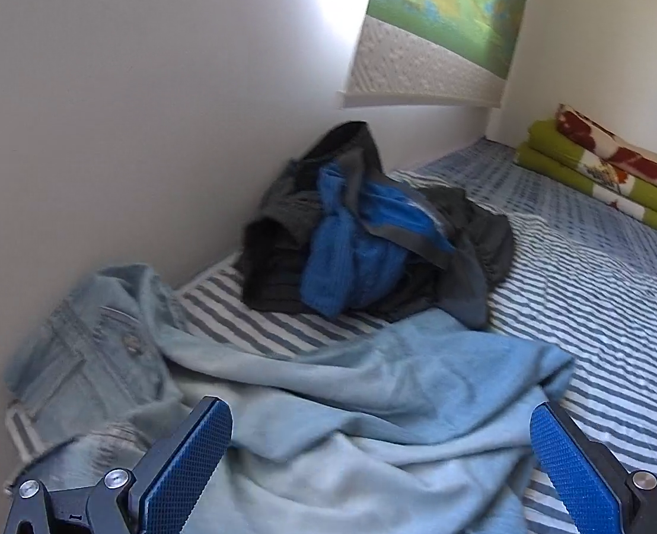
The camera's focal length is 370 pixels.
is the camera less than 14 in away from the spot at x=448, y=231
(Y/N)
N

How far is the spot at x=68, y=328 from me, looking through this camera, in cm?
32.9 cm

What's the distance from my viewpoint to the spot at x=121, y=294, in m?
0.342 m

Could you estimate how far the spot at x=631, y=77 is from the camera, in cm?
121.5 cm

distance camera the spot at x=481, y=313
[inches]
16.2 in

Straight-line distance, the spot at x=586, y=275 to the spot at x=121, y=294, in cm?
74.9 cm

